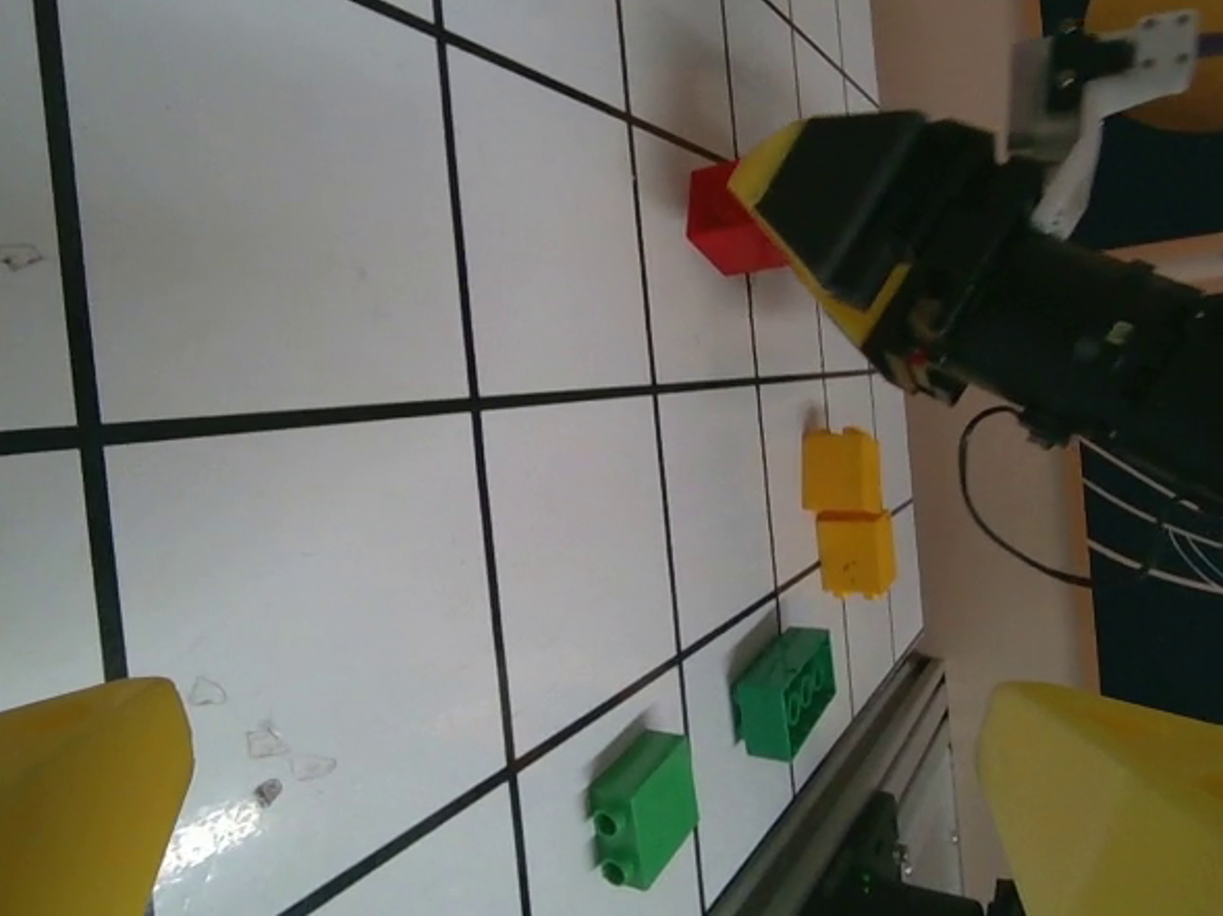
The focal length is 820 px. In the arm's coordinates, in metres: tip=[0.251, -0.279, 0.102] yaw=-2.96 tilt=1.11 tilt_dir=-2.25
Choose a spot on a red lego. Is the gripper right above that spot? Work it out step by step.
Red lego: pixel (721, 229)
Spot straight below the gripper: (144, 662)
Error right in the picture ≈ 0.212 m
Error up in the picture ≈ 0.148 m
Picture right, in the arm's axes = (cos(yaw), sin(yaw)) = (cos(-2.96), sin(-2.96)) = (-0.984, -0.181)
Picture up, in the arm's axes = (-sin(yaw), cos(yaw)) = (0.181, -0.984)
Move = error right × picture right + error up × picture up = 0.212 × (-0.984, -0.181) + 0.148 × (0.181, -0.984) = (-0.182, -0.184) m
New position = tip + move = (0.251, -0.279) + (-0.182, -0.184) = (0.069, -0.463) m
Length of the move = √((-0.182)² + (-0.184)²) = 0.259 m
Lined up (within 0.02 m)? 0.259 ≥ 0.02, so no
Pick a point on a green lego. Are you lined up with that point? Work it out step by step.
Green lego: pixel (642, 800)
Spot straight below the gripper: (144, 662)
Error right in the picture ≈ 0.152 m
Error up in the picture ≈ -0.055 m
Picture right, in the arm's axes = (cos(yaw), sin(yaw)) = (cos(-2.96), sin(-2.96)) = (-0.984, -0.181)
Picture up, in the arm's axes = (-sin(yaw), cos(yaw)) = (0.181, -0.984)
Move = error right × picture right + error up × picture up = 0.152 × (-0.984, -0.181) + (-0.055) × (0.181, -0.984) = (-0.160, 0.027) m
New position = tip + move = (0.251, -0.279) + (-0.160, 0.027) = (0.091, -0.252) m
Length of the move = √((-0.160)² + 0.027²) = 0.162 m
Lined up (within 0.02 m)? 0.162 ≥ 0.02, so no
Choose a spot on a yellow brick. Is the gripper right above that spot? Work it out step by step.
Yellow brick: pixel (858, 563)
Spot straight below the gripper: (144, 662)
Error right in the picture ≈ 0.366 m
Error up in the picture ≈ 0.015 m
Picture right, in the arm's axes = (cos(yaw), sin(yaw)) = (cos(-2.96), sin(-2.96)) = (-0.984, -0.181)
Picture up, in the arm's axes = (-sin(yaw), cos(yaw)) = (0.181, -0.984)
Move = error right × picture right + error up × picture up = 0.366 × (-0.984, -0.181) + 0.015 × (0.181, -0.984) = (-0.357, -0.081) m
New position = tip + move = (0.251, -0.279) + (-0.357, -0.081) = (-0.106, -0.360) m
Length of the move = √((-0.357)² + (-0.081)²) = 0.366 m
Lined up (within 0.02 m)? 0.366 ≥ 0.02, so no
